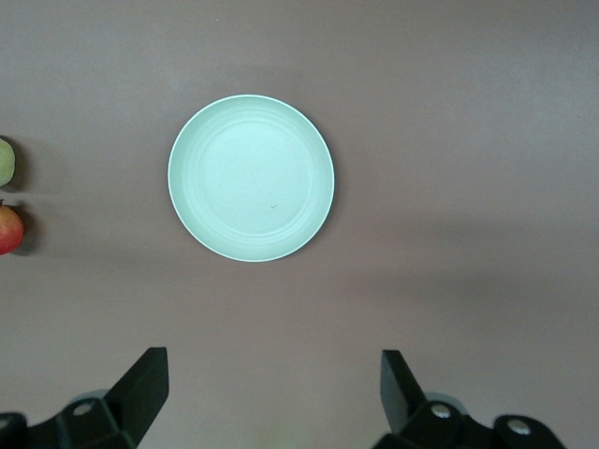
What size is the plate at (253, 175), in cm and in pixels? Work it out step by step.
Actual size ≈ 22.9 cm
Edge pixels: (251, 94), (251, 261)
Apparent size = 261 − 94 = 167 px
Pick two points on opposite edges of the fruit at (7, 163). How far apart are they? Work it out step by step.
Actual size ≈ 5.5 cm
Edge pixels: (7, 143), (7, 182)
Apparent size = 182 − 143 = 39 px
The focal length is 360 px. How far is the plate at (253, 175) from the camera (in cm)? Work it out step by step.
Depth = focal length × actual size ÷ apparent size = 360 × 22.9 ÷ 167 = 49.4 cm
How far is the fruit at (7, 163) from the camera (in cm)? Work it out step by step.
Depth = focal length × actual size ÷ apparent size = 360 × 5.5 ÷ 39 = 50.8 cm
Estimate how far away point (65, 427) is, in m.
0.10
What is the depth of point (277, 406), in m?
0.60
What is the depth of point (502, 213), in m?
0.51
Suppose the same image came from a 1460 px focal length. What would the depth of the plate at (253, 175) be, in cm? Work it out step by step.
Depth = focal length × actual size ÷ apparent size = 1460 × 22.9 ÷ 167 = 200.2 cm
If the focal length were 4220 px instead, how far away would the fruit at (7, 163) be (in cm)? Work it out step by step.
Depth = focal length × actual size ÷ apparent size = 4220 × 5.5 ÷ 39 = 595.1 cm
